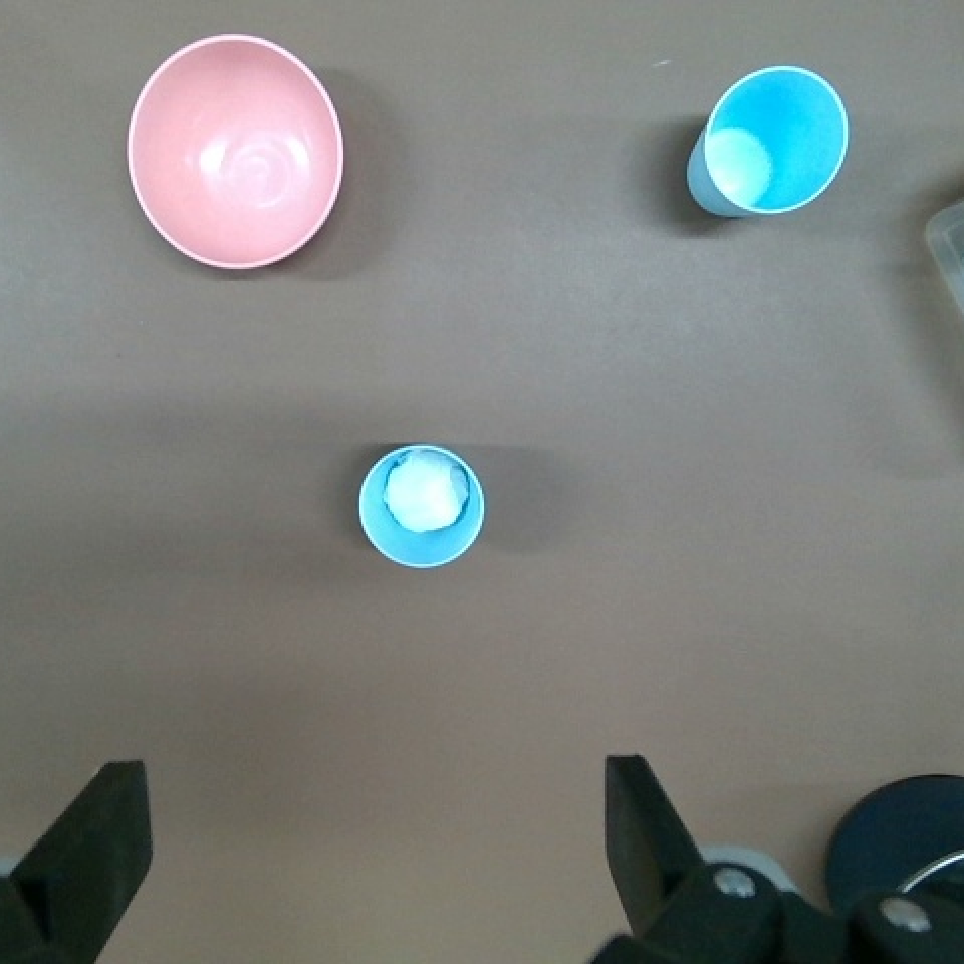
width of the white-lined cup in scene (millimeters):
81
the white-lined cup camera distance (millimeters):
528
